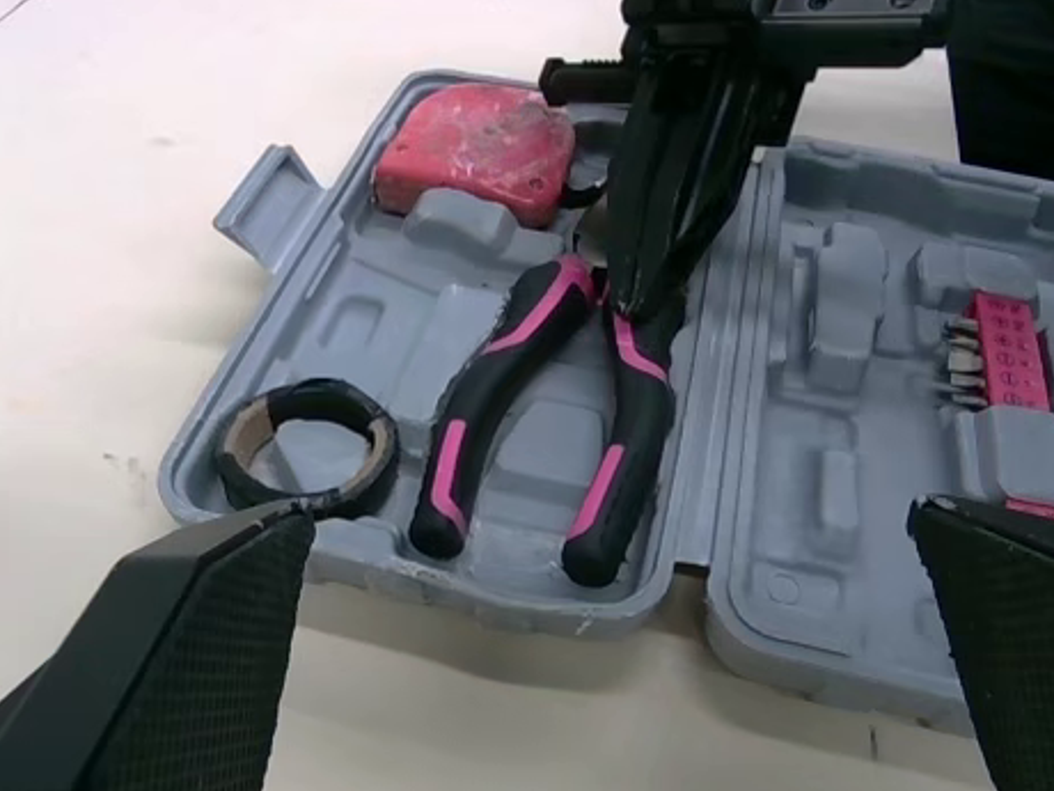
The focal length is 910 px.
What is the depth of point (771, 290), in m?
0.252
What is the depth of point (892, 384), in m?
0.242
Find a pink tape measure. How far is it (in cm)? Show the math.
Pixel: (477, 141)
Edges: (387, 142), (572, 161)
Apparent size = √((572 - 387)² + (161 - 142)²) = 186 px
Physical size ≈ 5.9 cm
Distance = focal length × physical size / apparent size = 910 × 5.9 / 186 = 28.9 cm
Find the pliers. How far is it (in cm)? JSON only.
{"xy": [496, 388], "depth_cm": 22.3}
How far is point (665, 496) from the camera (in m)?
0.213
